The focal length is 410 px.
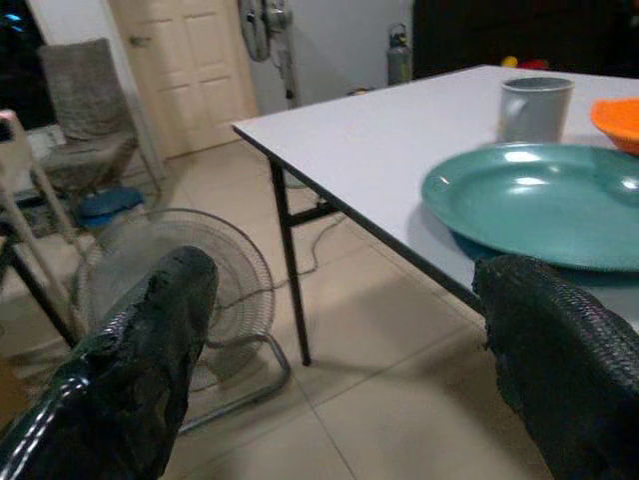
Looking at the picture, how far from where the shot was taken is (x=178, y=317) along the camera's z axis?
7.5cm

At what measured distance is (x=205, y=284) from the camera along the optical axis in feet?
0.288

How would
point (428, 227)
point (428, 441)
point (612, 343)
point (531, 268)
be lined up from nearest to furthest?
point (612, 343) < point (531, 268) < point (428, 227) < point (428, 441)

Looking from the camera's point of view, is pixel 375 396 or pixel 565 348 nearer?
pixel 565 348

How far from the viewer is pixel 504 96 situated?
18.96 inches

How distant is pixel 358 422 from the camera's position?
94.8cm

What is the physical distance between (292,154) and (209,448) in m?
0.727

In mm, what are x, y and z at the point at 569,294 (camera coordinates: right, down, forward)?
(44, 10, 72)

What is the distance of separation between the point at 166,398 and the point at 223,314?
92.8 cm

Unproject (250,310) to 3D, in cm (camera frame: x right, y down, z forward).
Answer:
(-16.9, 17.5, 98.1)

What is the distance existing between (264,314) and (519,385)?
0.939m

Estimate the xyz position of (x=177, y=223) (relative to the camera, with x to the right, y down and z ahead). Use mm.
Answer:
(-320, -32, 908)

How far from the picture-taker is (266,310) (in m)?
0.987

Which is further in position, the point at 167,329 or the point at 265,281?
the point at 265,281

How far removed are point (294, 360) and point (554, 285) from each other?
1.100 metres

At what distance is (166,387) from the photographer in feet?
0.231

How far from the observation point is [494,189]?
40.0cm

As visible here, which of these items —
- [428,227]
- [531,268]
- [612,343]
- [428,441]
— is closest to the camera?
[612,343]

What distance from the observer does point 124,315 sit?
0.068m

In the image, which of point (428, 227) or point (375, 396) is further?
point (375, 396)

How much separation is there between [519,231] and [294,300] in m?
0.690

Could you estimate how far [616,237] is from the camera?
319 millimetres

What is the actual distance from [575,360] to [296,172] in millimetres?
502
